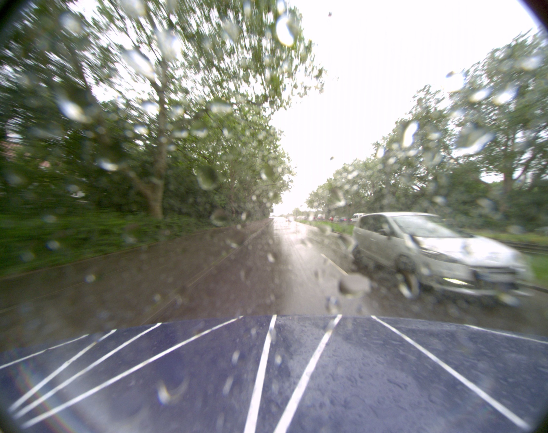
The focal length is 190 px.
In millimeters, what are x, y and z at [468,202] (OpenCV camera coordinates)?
(28856, -2489, 28750)

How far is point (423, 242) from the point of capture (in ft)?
14.1

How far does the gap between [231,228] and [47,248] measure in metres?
16.8

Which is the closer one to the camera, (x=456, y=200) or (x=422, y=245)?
(x=422, y=245)

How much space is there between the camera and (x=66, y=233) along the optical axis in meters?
5.64

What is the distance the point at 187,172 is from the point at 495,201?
3802cm

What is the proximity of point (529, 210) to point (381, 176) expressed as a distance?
1749 centimetres

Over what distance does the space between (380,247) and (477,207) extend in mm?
33325

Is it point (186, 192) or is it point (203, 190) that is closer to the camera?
point (186, 192)

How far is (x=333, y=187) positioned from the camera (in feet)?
209

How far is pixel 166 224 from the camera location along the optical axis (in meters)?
11.1

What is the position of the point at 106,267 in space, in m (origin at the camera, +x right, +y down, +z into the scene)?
(-5.14, 1.47, 5.85)

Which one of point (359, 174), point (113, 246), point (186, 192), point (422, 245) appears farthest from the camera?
point (359, 174)

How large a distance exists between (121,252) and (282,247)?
23.1 ft

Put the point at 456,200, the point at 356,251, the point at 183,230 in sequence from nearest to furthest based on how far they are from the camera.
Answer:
the point at 356,251 < the point at 183,230 < the point at 456,200

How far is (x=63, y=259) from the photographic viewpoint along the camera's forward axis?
5.79 meters

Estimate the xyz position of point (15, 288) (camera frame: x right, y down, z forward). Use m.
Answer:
(-5.67, 1.52, 4.21)

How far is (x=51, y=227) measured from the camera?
5.59 meters

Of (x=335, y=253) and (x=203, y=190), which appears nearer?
(x=335, y=253)

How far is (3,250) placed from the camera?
4.32 m

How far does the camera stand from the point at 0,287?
4.21 meters

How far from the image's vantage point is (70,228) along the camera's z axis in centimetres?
588

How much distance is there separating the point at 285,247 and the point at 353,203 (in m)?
68.4
